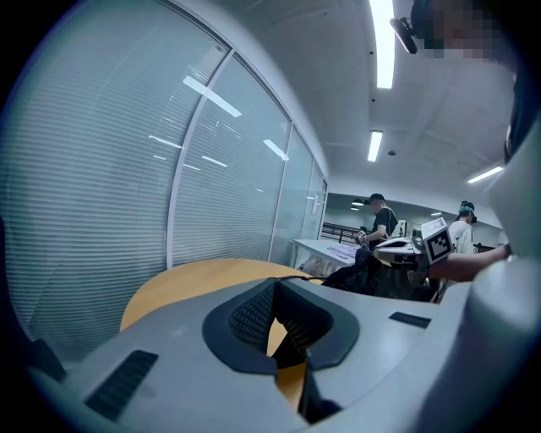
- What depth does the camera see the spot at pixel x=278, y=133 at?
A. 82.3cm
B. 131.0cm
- B
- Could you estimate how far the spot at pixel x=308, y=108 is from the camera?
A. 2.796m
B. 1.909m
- B
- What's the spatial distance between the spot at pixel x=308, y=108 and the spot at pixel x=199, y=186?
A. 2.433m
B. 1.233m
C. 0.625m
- A
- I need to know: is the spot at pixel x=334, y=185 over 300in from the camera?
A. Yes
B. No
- B
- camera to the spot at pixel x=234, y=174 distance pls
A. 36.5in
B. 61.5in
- A
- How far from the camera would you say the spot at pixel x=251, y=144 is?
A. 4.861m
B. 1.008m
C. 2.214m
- B
